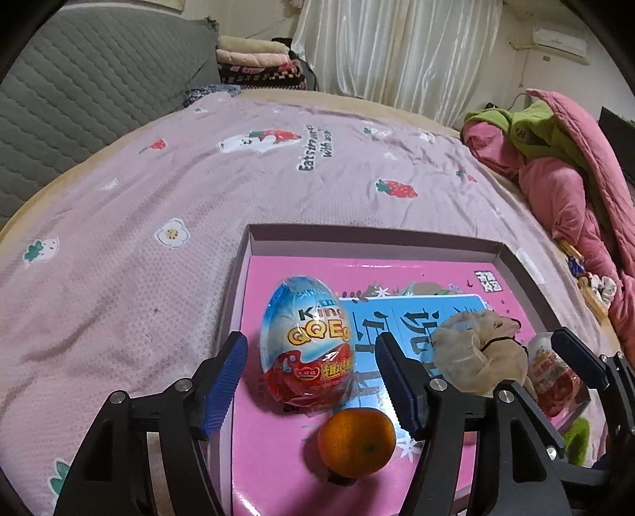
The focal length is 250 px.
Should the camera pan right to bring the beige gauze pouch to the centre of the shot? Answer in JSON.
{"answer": "yes"}
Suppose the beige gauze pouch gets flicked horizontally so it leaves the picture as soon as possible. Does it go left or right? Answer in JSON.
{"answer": "right"}
